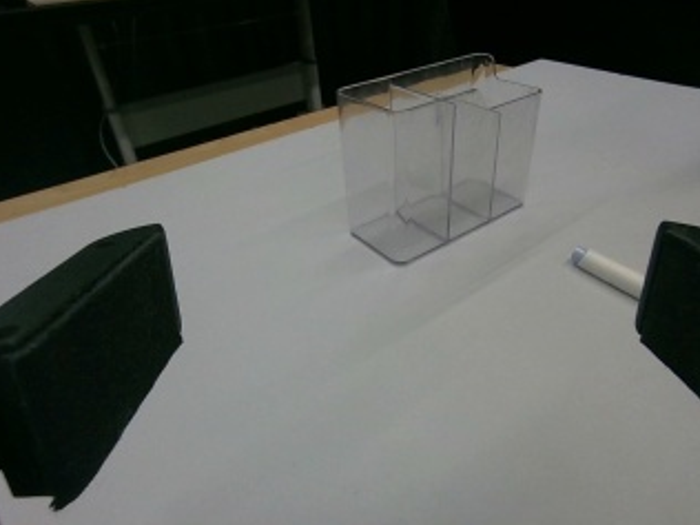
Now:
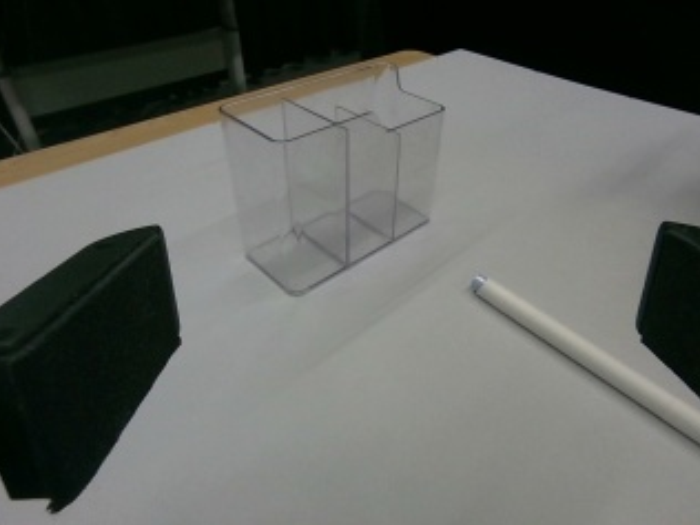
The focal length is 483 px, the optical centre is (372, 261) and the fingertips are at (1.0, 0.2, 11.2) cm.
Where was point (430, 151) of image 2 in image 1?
[528, 134]
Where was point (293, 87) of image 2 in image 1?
[399, 75]
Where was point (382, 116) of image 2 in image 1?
[484, 94]
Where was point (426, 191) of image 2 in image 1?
[521, 174]
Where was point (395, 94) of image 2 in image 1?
[492, 81]
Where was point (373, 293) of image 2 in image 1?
[473, 266]
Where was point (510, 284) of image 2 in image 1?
[612, 256]
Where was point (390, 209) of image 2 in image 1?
[487, 194]
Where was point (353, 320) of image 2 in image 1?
[456, 288]
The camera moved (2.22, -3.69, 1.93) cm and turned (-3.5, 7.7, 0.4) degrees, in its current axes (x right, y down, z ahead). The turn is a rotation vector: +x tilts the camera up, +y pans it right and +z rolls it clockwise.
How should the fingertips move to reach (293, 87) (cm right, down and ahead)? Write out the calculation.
In image 1: (399, 75)
Lens distortion: small
Corrected for the turn = (399, 75) rotated by (3.5, -7.7, -0.4) degrees = (332, 40)
Disparity in y = 40 − 87 = -47 px
Pixels from centre = 40 − 261 = -221 px
Depth = (focal length × move down − pixels from centre × move ahead) / disparity = (483 × (-3.69) − (-221) × 1.93) / (-47) = (-1782.27 − (-426.53)) / (-47) = -1355.74 / (-47) = 28.8 cm
Right of the camera = (x − centre x) × depth / focal length = (293 − 372) × 28.8 / 483 = -4.7 cm
Down from the camera = (y − centre y) × depth / focal length = (87 − 261) × 28.8 / 483 = -10.4 cm
Offset = (right, down, depth) − fingertips = (-4.7, -10.4, 28.8) − (1.0, 0.2, 11.2) = (-5.7, -10.6, 17.6) cm
Is that point where the fingertips would close? no
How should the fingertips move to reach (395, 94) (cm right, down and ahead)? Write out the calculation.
In image 1: (492, 81)
Lens distortion: small
Corrected for the turn = (492, 81) rotated by (3.5, -7.7, -0.4) degrees = (426, 51)
Disparity in y = 51 − 94 = -43 px
Pixels from centre = 51 − 261 = -210 px
Depth = (focal length × move down − pixels from centre × move ahead) / disparity = (483 × (-3.69) − (-210) × 1.93) / (-43) = (-1782.27 − (-405.3)) / (-43) = -1376.97 / (-43) = 32.0 cm
Right of the camera = (x − centre x) × depth / focal length = (395 − 372) × 32.0 / 483 = 1.5 cm
Down from the camera = (y − centre y) × depth / focal length = (94 − 261) × 32.0 / 483 = -11.1 cm
Offset = (right, down, depth) − fingertips = (1.5, -11.1, 32.0) − (1.0, 0.2, 11.2) = (0.5, -11.3, 20.8) cm
Is that point where the fingertips would close? no
